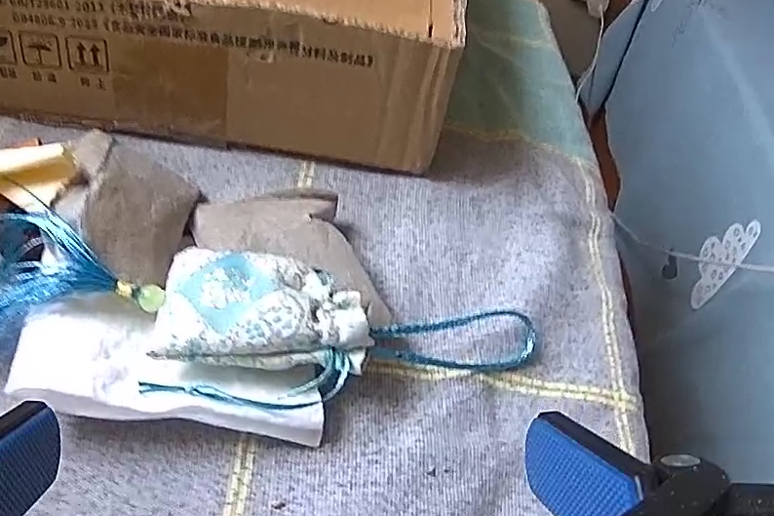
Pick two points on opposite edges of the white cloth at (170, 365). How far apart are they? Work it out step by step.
Physical size ≈ 10.0 cm
Edge pixels: (18, 346), (303, 383)
Size in the image = √((303 - 18)² + (383 - 346)²) = 287 px
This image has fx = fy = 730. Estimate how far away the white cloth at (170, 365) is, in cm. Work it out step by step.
Depth = focal length · physical size / size in the image = 730 · 10.0 / 287 = 25.4 cm
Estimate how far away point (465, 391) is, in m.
0.27
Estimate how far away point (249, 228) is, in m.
0.29
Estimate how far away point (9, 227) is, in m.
0.28
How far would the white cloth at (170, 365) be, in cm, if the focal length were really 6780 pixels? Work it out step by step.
Depth = focal length · physical size / size in the image = 6780 · 10.0 / 287 = 236.2 cm
